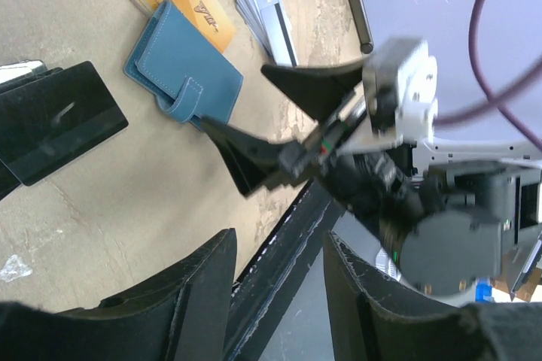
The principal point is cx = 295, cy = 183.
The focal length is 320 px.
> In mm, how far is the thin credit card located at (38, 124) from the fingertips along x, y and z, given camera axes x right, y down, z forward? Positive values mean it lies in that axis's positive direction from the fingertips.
-161, -63, 62
